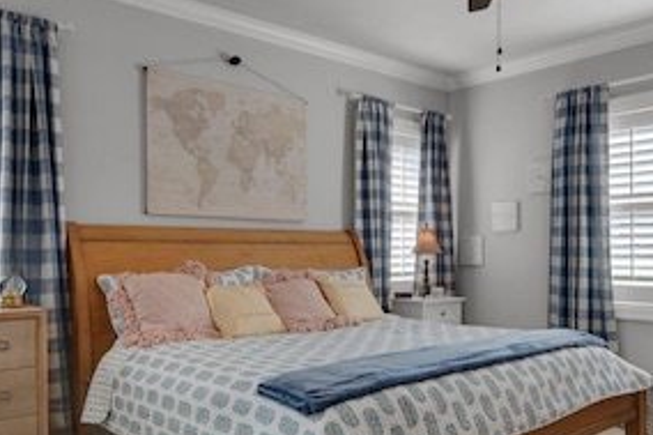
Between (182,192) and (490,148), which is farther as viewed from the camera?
(490,148)

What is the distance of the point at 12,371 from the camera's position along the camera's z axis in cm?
315

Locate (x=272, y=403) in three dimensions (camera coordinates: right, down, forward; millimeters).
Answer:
(-163, 611, 2163)

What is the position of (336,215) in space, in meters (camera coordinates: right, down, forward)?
(0.11, -0.01, 5.01)

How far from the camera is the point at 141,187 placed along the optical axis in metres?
4.14

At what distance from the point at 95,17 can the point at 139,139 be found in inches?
27.7

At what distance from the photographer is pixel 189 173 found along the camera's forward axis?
4.28m

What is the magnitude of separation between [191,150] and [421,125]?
208cm

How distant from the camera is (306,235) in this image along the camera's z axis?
470 centimetres

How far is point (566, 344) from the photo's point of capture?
2.91 m

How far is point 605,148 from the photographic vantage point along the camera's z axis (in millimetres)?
4508

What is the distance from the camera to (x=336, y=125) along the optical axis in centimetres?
503

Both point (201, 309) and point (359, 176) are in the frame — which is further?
point (359, 176)

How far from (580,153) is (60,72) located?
3.35 metres

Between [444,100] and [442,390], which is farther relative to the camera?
[444,100]

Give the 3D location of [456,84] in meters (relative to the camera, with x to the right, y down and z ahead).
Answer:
(1.17, -1.16, 5.73)

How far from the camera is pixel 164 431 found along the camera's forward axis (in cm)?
267

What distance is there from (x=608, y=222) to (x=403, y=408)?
298 centimetres

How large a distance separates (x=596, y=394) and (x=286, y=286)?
75.6 inches

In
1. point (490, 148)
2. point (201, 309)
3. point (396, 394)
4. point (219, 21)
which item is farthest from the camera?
point (490, 148)

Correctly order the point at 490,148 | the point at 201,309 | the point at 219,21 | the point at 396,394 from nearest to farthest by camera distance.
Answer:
the point at 396,394, the point at 201,309, the point at 219,21, the point at 490,148

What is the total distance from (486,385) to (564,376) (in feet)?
1.67

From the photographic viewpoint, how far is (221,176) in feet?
14.5
